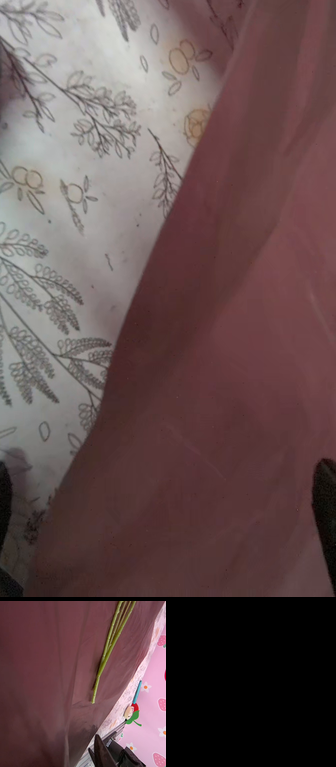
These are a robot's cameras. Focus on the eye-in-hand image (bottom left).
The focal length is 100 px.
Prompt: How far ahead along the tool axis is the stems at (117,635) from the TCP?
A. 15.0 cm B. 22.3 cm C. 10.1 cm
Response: A

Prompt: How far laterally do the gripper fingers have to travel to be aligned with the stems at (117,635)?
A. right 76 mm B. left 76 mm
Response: A

